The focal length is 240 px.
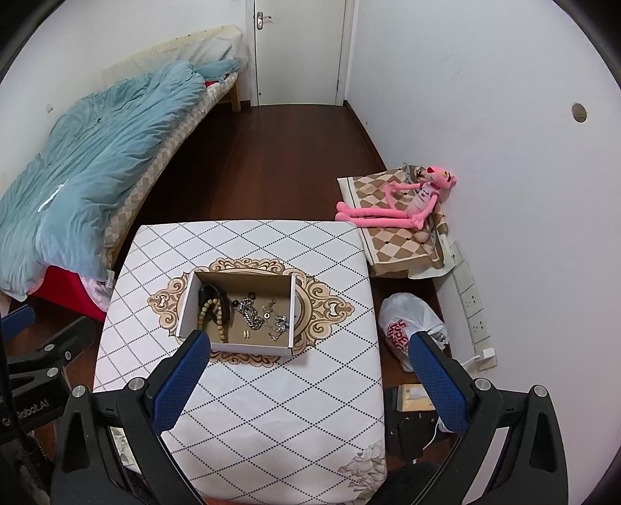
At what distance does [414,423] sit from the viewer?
631 mm

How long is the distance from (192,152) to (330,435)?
1.87 m

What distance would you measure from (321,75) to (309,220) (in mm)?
1702

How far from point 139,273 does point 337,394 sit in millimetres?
484

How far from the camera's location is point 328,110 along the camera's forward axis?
200.1 cm

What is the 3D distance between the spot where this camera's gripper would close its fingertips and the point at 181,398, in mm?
78

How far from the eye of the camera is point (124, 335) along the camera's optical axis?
1.204 feet

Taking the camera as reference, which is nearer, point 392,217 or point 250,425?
point 250,425

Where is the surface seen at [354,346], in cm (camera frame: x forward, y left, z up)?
(39.3, -7.9, -14.3)

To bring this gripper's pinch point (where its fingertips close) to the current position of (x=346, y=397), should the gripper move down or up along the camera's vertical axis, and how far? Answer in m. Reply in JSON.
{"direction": "down", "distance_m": 0.181}

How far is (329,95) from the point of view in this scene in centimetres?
197.2

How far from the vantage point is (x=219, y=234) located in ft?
1.69

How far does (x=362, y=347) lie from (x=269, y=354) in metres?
0.16

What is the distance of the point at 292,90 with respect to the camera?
190.7cm

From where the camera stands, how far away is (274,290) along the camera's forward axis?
424 millimetres

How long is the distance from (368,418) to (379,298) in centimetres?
63.3

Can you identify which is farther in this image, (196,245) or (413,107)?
(413,107)

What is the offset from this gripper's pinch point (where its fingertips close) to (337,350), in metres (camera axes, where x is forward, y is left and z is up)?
(0.260, -0.048, -0.112)

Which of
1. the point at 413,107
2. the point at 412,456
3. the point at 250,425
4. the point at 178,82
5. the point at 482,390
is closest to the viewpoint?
the point at 482,390

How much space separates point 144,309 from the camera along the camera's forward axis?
1.321 feet

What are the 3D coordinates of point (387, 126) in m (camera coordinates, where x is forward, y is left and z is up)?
(1.203, -0.468, 0.823)

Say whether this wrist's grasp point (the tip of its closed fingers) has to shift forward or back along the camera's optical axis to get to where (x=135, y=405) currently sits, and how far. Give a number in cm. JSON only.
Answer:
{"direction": "back", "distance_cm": 7.7}

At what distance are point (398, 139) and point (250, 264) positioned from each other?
3.571 feet

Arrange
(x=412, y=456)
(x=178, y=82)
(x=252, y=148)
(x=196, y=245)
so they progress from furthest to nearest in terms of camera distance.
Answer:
(x=252, y=148) > (x=178, y=82) > (x=412, y=456) > (x=196, y=245)

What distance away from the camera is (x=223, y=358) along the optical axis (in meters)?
0.37

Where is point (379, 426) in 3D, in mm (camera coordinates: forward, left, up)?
(315, -116, -267)

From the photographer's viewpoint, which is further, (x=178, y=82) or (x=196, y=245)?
(x=178, y=82)
